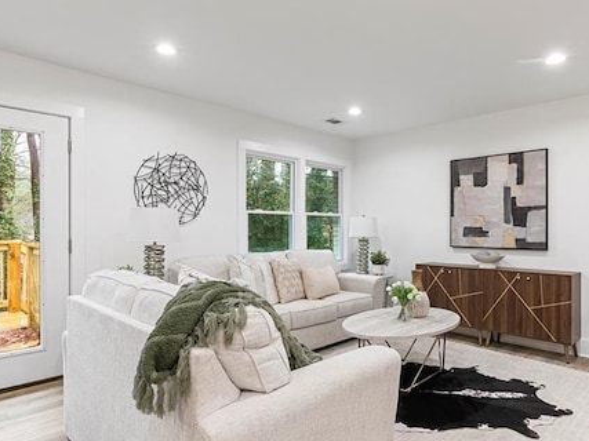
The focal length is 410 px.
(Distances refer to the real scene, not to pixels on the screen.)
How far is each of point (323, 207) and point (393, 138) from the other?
1.29m

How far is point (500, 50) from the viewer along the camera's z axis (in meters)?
2.84

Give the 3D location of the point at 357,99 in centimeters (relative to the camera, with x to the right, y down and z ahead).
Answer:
(63, -118, 405)

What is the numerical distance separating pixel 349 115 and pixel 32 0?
299 cm

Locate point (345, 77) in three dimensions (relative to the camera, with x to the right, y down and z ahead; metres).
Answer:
(0.44, -1.19, 3.47)

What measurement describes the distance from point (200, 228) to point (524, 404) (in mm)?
3111

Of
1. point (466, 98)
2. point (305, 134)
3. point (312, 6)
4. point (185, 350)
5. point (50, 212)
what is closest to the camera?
point (185, 350)

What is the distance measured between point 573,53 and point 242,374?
3117 mm

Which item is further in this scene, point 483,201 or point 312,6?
point 483,201

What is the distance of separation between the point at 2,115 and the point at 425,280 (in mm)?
4034

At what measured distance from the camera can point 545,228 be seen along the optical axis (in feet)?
12.9

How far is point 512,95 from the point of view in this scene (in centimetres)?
379

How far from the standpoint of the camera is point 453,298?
13.8 ft

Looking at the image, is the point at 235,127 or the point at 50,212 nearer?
the point at 50,212

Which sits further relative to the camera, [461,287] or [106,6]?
[461,287]

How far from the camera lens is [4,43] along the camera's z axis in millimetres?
2993

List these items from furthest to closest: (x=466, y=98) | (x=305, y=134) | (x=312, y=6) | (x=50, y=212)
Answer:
(x=305, y=134) > (x=466, y=98) > (x=50, y=212) > (x=312, y=6)

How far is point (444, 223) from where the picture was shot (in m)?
4.73

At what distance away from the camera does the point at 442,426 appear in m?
2.39

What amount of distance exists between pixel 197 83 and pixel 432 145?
2.80m

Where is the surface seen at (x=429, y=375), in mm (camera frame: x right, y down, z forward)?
(1070, 1223, 3179)

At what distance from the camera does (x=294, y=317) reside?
139 inches

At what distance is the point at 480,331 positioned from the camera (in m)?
4.04
